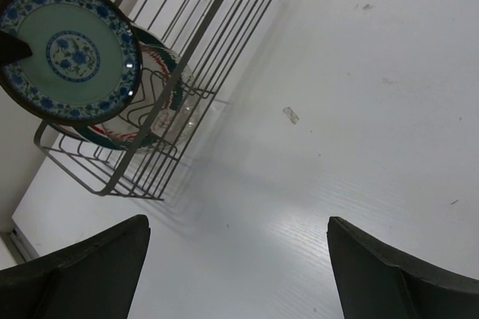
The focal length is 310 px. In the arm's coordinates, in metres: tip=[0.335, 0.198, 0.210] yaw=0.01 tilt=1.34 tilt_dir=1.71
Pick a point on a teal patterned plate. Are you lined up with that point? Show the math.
Teal patterned plate: pixel (80, 77)
Going straight down, the gripper lands at: (342, 276)
Gap right in the picture ≈ -0.228 m
Gap up in the picture ≈ 0.214 m
Picture right, in the arm's axes = (cos(yaw), sin(yaw)) = (cos(0.01), sin(0.01)) = (1.000, 0.010)
Picture up, in the arm's axes = (-sin(yaw), cos(yaw)) = (-0.010, 1.000)
Move = gap right * picture right + gap up * picture up = -0.228 * (1.000, 0.010) + 0.214 * (-0.010, 1.000) = (-0.230, 0.212) m
Goal = tip + move = (0.335, 0.198) + (-0.230, 0.212) = (0.105, 0.410) m
Distance to move = sqrt((-0.230)^2 + 0.212^2) = 0.313 m
Lined up (within 0.02 m)? 0.313 >= 0.02, so no
